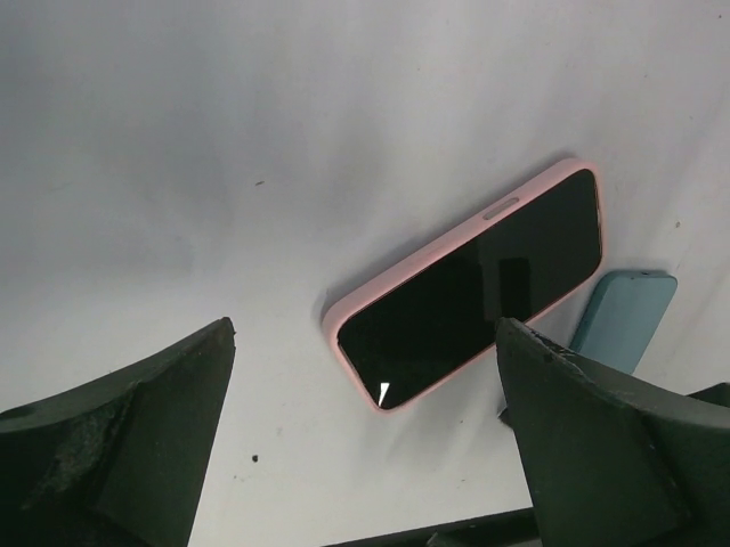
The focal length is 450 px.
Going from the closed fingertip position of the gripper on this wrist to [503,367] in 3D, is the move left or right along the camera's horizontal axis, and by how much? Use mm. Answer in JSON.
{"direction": "right", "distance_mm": 44}

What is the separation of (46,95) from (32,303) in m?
0.067

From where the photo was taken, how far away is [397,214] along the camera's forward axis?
18.9 cm

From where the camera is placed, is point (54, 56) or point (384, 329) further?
point (384, 329)

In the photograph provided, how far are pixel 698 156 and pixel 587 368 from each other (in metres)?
0.226

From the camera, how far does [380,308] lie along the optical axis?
0.196 m

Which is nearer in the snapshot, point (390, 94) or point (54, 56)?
point (54, 56)

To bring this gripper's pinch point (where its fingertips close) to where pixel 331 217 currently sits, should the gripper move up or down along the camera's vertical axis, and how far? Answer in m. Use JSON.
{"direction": "up", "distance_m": 0.041}

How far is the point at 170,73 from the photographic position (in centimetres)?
13.4

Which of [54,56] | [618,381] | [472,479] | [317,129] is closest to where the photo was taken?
[618,381]

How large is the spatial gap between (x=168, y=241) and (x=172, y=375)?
67 millimetres

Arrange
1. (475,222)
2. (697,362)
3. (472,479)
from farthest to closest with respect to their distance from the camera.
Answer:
(697,362), (472,479), (475,222)

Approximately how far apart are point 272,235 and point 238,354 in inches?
2.15

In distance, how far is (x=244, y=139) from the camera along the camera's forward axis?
0.495 feet

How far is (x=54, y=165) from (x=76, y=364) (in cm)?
7.2

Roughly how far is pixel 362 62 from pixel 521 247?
0.114m

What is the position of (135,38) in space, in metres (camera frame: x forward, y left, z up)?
(0.127, 0.067, 0.069)

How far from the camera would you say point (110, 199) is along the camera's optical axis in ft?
0.466

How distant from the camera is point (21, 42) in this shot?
11.7 cm

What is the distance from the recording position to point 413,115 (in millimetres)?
172

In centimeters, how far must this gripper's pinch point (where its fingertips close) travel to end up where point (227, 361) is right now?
4.5

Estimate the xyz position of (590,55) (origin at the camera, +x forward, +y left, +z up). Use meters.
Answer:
(0.192, -0.096, 0.097)

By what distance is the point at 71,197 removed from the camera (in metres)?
0.137

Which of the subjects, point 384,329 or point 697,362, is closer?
point 384,329

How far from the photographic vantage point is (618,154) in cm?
22.5

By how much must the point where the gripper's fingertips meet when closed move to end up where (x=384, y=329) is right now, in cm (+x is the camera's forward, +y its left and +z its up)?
(5.4, -0.9, -0.6)

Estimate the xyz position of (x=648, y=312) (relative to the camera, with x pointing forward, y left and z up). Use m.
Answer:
(0.296, -0.187, -0.024)
